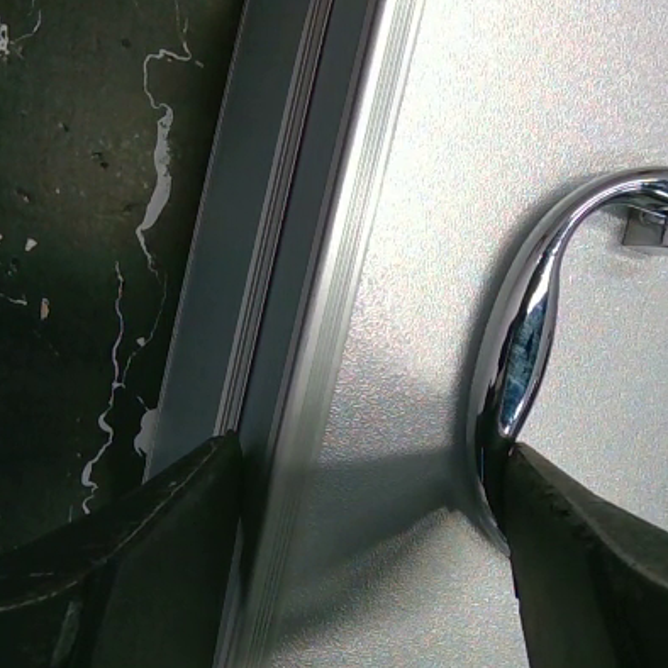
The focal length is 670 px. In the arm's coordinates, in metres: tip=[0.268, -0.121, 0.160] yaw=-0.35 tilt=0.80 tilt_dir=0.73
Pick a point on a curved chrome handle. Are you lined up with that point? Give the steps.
Curved chrome handle: at (534, 316)
Spot straight below the gripper: (369, 455)
Error right in the image ≈ 0.028 m
Error up in the image ≈ 0.032 m
Image right, in the arm's axes = (cos(yaw), sin(yaw)) = (cos(-0.35), sin(-0.35)) = (0.939, -0.343)
Image up, in the arm's axes = (-sin(yaw), cos(yaw)) = (0.343, 0.939)
Move = error right * image right + error up * image up = 0.028 * (0.939, -0.343) + 0.032 * (0.343, 0.939) = (0.037, 0.020) m
Target = tip + move = (0.268, -0.121) + (0.037, 0.020) = (0.305, -0.101) m
Length of the move = sqrt(0.037^2 + 0.020^2) = 0.042 m
Lined up (within 0.02 m)? 0.042 >= 0.02, so no
